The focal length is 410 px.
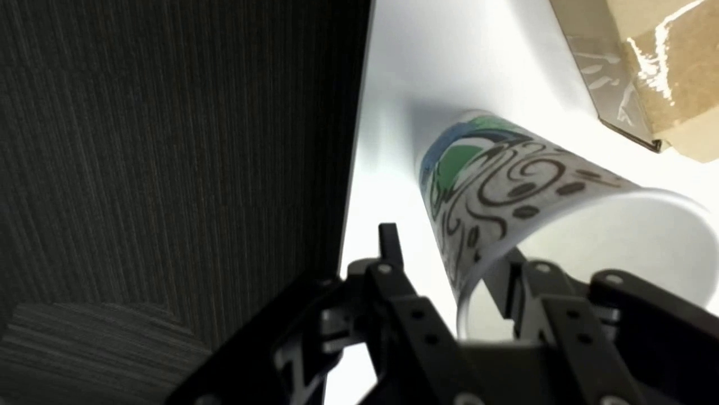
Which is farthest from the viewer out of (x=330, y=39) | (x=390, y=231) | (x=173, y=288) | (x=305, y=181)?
(x=173, y=288)

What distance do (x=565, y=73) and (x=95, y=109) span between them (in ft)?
3.282

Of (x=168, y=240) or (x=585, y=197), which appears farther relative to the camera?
(x=168, y=240)

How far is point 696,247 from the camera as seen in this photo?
13.7 centimetres

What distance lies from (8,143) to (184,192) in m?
0.381

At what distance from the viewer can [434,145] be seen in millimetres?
227

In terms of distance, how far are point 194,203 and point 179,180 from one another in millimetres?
71

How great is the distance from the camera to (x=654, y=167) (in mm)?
255

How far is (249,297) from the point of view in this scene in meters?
1.220

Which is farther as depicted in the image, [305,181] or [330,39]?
[305,181]

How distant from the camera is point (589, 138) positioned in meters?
0.239

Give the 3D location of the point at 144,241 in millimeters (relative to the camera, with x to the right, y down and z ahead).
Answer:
(-578, 97, 1093)

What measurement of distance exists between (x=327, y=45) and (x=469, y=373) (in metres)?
0.904

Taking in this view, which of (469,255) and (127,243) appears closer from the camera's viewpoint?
(469,255)

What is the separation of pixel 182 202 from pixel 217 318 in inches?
15.81

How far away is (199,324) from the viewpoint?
4.107 ft

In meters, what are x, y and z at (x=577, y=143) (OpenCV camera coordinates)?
(0.125, -0.035, 0.240)

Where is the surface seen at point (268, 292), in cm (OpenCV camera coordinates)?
(-27.9, 26.0, 122.1)

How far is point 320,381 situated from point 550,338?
0.201 ft

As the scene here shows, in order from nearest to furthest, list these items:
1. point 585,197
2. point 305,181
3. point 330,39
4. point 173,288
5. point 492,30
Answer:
point 585,197, point 492,30, point 330,39, point 305,181, point 173,288

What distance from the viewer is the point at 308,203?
42.71 inches

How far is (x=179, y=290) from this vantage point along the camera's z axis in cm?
118.1

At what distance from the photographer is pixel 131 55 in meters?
0.869
